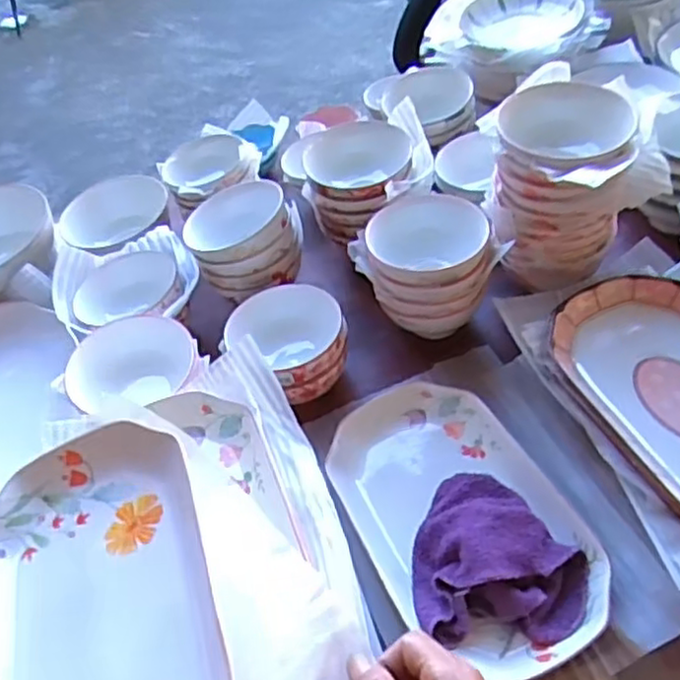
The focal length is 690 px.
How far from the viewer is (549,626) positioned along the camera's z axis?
1.828ft

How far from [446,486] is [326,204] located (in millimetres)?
343

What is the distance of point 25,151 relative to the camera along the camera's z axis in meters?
2.223

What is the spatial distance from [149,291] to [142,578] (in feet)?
1.496

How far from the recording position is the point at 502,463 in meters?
0.665

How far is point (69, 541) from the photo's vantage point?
19.72 inches

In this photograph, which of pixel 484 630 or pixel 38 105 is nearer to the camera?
pixel 484 630

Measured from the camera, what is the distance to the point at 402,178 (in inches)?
31.45

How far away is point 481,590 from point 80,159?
80.94 inches

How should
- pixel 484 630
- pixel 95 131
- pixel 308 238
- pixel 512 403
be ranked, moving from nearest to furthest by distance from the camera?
pixel 484 630 → pixel 512 403 → pixel 308 238 → pixel 95 131

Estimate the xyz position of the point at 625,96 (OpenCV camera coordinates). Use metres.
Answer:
(0.275, -0.235, 0.666)

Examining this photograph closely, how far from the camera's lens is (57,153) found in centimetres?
221.1

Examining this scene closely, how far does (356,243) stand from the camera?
2.424 ft

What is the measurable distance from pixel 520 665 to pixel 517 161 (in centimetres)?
44.1

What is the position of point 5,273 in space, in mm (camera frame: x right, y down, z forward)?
(-436, -87, 901)

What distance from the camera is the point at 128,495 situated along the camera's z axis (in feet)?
1.674

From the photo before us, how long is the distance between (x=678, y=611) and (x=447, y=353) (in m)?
0.348

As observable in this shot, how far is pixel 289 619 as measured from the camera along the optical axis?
1.396 ft

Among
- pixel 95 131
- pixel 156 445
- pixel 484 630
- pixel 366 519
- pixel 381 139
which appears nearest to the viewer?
pixel 156 445

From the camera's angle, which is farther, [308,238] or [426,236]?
[308,238]

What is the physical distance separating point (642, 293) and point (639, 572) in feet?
0.893

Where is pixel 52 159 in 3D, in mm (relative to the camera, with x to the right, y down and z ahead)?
(-911, -574, 2194)

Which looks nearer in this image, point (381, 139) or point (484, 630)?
point (484, 630)
